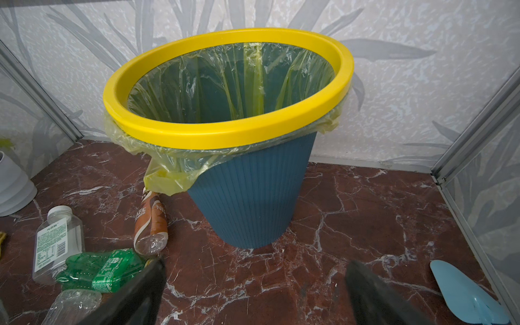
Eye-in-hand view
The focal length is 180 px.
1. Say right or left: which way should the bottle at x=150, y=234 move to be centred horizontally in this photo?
Right.
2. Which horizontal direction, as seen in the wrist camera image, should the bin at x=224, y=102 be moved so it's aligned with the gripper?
Right.
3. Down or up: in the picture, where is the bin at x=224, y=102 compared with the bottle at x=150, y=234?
Up.
